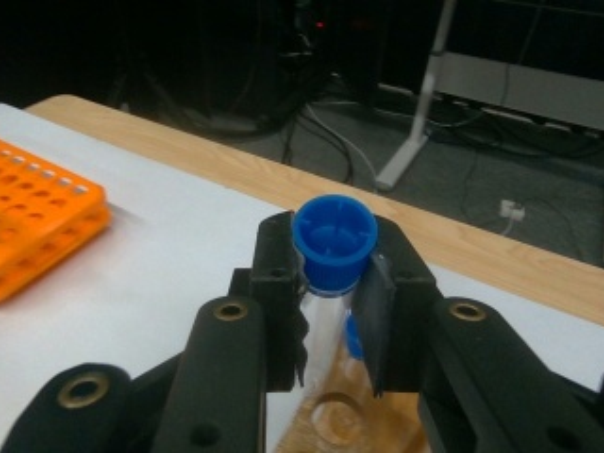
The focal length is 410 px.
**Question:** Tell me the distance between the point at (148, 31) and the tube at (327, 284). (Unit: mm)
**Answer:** 1645 mm

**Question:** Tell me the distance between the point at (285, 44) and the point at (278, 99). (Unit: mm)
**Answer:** 233 mm

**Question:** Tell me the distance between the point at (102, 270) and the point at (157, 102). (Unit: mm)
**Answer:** 1403 mm

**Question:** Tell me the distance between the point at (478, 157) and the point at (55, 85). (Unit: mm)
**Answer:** 1580 mm

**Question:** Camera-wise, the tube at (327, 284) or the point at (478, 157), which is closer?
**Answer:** the tube at (327, 284)

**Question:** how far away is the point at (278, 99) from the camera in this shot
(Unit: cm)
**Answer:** 169.7 cm

